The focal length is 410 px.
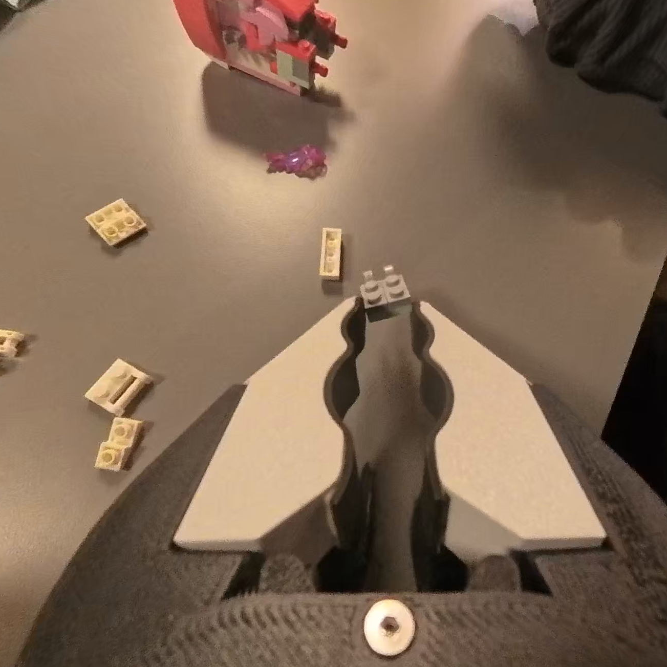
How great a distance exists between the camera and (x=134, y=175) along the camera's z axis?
7.90 inches

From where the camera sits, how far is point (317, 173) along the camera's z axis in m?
0.202

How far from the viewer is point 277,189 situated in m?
0.198

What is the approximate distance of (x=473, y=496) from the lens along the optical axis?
66 millimetres

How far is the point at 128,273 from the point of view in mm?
180

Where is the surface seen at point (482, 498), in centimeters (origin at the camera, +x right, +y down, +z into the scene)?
(2.5, 2.8, 6.6)

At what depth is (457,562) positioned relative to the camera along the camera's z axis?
13.1 centimetres

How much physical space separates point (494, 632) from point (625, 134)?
0.268 meters

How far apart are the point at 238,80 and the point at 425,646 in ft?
0.827

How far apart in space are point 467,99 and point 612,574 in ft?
0.788

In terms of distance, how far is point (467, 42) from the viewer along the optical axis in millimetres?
244

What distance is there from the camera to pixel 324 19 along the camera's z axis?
0.659 feet

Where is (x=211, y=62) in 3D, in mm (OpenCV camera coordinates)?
(-61, -141, 233)

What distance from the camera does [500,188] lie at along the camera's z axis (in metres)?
0.198

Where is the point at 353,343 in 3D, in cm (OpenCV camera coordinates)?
(0.6, 0.3, 11.1)

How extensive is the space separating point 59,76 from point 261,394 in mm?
221
